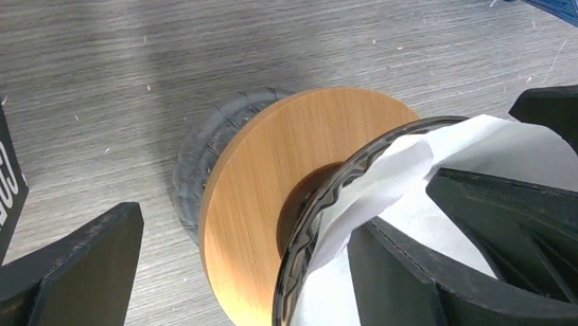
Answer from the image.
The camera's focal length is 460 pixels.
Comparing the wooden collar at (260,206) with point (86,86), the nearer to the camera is the wooden collar at (260,206).
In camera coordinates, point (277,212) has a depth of 18.6 cm.
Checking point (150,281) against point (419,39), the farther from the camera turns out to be point (419,39).
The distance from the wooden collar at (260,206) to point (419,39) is 20.5 cm.
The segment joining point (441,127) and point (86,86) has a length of 19.3 cm.
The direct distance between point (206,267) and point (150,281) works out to 11.8 cm.
